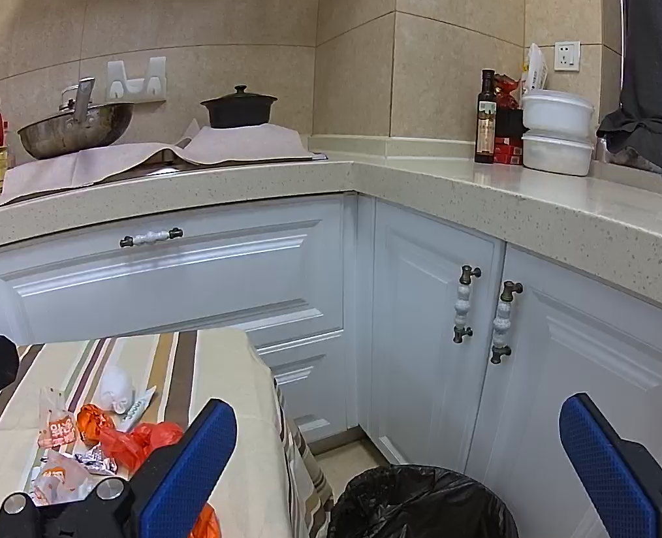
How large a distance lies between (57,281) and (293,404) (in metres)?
0.61

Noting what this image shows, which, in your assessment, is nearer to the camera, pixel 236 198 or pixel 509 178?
pixel 509 178

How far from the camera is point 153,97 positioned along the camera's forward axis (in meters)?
1.05

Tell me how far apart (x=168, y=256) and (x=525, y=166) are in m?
0.83

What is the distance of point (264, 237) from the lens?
2.576ft

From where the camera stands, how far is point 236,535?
0.858ft

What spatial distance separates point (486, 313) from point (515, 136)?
58.0 cm

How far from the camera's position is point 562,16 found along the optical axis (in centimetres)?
81.4

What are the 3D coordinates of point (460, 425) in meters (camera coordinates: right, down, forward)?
(0.216, 0.269, 0.625)

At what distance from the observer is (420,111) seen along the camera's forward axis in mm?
905

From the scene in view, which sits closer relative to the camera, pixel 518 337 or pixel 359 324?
pixel 518 337

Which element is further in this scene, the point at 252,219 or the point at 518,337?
the point at 252,219

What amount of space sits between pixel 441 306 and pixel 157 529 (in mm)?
607

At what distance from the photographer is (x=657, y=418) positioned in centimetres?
29.5

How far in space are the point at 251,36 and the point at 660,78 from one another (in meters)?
1.20

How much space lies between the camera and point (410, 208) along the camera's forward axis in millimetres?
671

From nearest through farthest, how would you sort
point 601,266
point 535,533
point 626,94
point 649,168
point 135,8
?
point 601,266 < point 535,533 < point 649,168 < point 626,94 < point 135,8

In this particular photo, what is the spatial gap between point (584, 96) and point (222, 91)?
3.478 ft

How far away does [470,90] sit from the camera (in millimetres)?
940

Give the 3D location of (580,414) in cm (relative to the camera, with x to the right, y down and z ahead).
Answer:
(6.8, 4.0, 8.9)

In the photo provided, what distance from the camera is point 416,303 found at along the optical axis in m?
0.70

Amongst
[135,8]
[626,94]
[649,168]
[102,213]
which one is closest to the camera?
[102,213]

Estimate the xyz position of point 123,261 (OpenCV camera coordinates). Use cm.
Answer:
(-38.7, -1.8, 67.5)
